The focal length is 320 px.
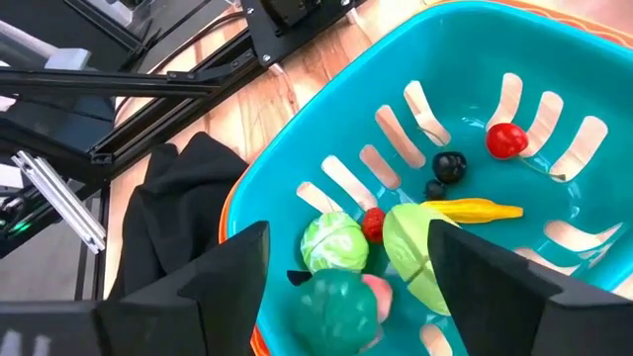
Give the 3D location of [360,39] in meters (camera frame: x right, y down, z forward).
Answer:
(0.040, -0.151, 0.347)

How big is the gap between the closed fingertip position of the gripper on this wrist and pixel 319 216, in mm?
152

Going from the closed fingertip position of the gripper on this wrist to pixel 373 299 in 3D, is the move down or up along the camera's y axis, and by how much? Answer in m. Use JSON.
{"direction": "down", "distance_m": 0.054}

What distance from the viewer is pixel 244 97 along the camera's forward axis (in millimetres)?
400

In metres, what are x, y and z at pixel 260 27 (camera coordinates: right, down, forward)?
(-0.078, -0.188, 0.396)

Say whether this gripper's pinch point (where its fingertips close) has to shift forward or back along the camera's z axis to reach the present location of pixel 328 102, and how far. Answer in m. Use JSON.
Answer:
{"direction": "forward", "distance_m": 0.093}

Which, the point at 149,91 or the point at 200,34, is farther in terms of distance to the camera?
the point at 200,34

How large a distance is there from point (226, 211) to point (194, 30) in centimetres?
254.8

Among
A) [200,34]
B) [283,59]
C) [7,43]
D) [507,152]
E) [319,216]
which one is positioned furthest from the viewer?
[7,43]

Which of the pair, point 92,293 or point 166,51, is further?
point 166,51

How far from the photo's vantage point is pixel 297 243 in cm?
24.9

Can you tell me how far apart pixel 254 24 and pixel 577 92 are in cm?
35.3

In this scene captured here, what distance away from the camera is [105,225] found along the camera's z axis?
437 millimetres

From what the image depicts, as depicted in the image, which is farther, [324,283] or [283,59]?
[283,59]

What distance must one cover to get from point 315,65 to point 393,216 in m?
0.217

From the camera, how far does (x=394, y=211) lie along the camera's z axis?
0.735ft

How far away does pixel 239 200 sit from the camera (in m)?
0.207

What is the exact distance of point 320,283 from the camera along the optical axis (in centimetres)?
19.7

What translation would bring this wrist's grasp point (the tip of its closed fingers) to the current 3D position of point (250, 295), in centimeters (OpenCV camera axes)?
(-3.0, 1.3, -2.3)

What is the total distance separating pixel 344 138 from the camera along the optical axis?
0.230 meters

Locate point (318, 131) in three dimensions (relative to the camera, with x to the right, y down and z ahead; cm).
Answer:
(-0.3, -3.2, 21.3)

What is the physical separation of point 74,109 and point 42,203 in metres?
0.171

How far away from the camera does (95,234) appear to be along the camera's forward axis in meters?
0.417

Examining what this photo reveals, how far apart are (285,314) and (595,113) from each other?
207 millimetres

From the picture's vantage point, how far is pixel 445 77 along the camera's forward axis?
229 mm

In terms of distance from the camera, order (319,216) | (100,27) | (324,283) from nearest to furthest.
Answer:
(324,283) → (319,216) → (100,27)

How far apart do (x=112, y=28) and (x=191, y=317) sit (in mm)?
3140
